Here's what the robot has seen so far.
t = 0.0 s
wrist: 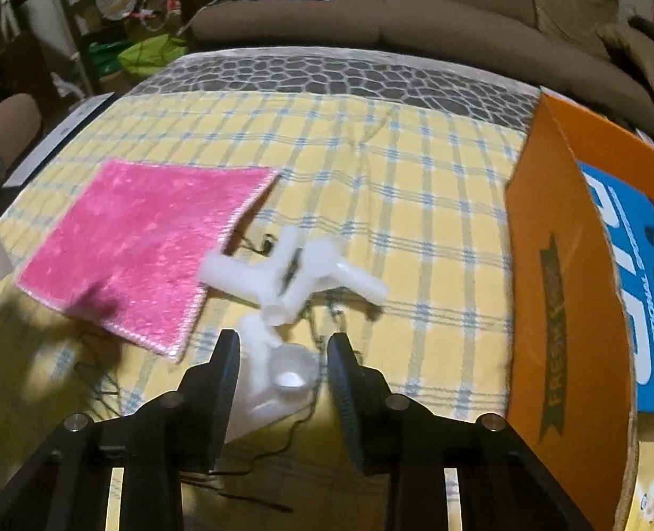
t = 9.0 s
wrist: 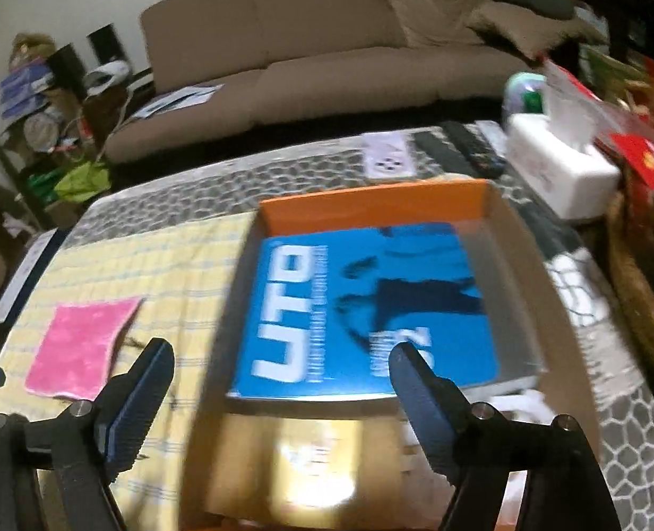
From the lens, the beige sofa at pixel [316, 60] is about 115.1 centimeters away.
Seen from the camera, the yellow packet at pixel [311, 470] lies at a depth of 17.0 centimeters.
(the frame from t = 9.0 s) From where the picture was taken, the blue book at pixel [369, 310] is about 24.8 centimeters away.
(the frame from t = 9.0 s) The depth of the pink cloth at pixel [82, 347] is 31.2 centimeters.
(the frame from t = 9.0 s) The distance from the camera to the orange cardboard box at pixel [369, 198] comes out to 31.1 centimeters.
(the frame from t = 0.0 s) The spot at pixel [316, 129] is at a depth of 27.5 centimeters.
